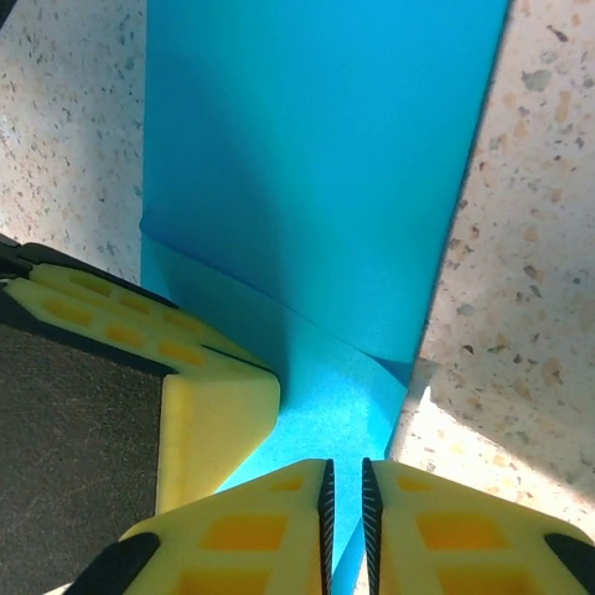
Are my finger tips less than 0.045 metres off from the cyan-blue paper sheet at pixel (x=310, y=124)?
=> No.
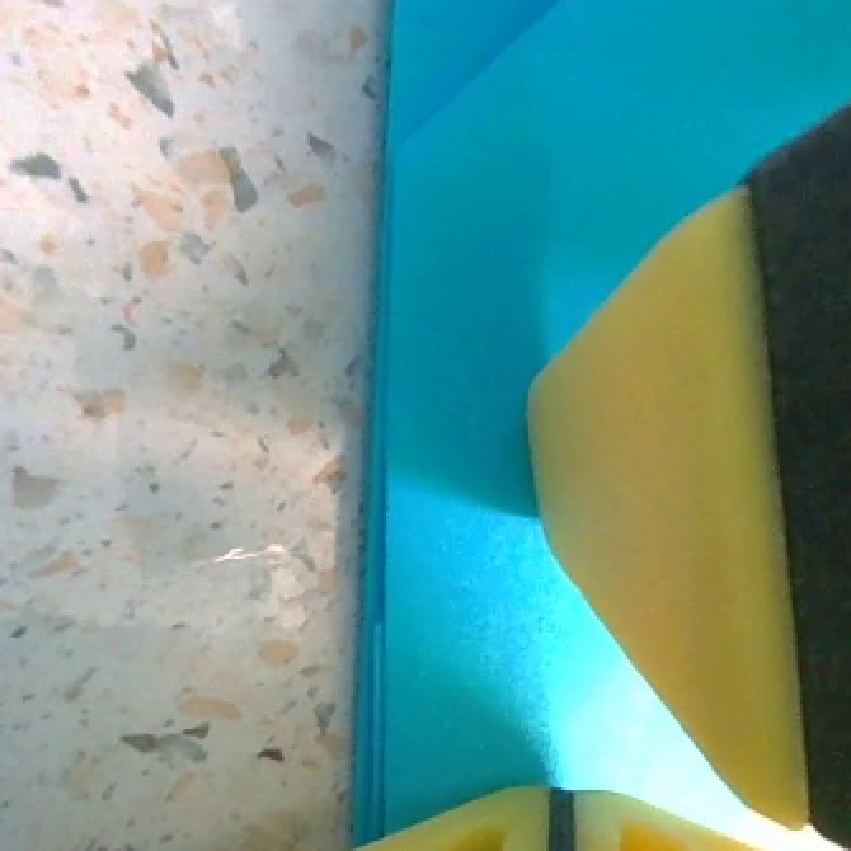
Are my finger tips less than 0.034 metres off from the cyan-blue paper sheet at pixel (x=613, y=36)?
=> No.
